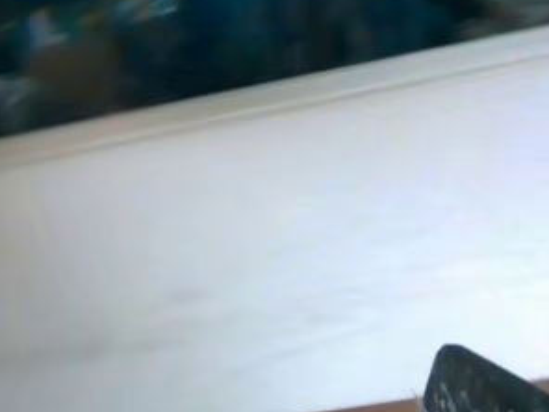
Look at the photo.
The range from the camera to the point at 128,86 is 675 mm.
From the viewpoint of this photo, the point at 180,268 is 692 mm away.
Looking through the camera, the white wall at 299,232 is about 698 mm away.
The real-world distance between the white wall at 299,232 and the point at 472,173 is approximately 196 mm.
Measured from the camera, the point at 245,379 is 735 mm away.
